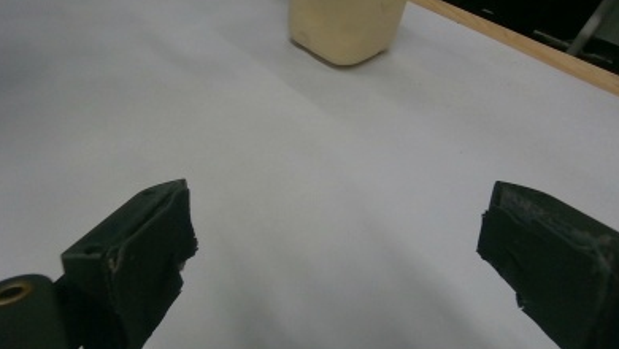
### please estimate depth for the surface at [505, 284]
18.2 cm.

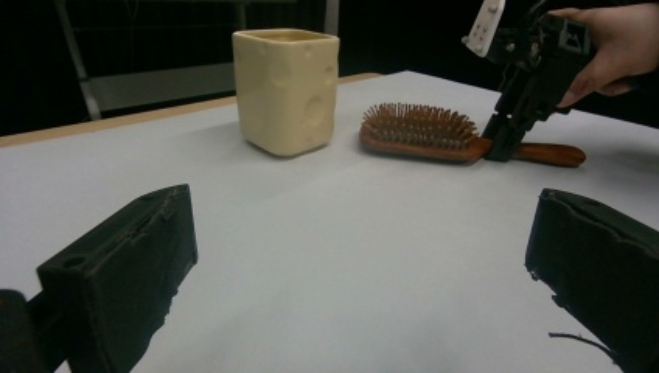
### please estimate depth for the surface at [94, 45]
142.3 cm.

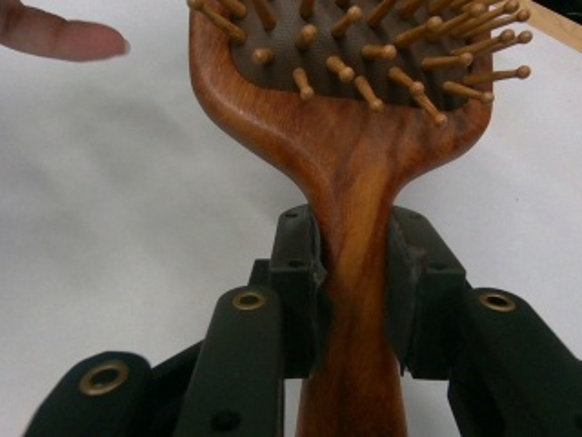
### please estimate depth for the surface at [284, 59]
8.1 cm.

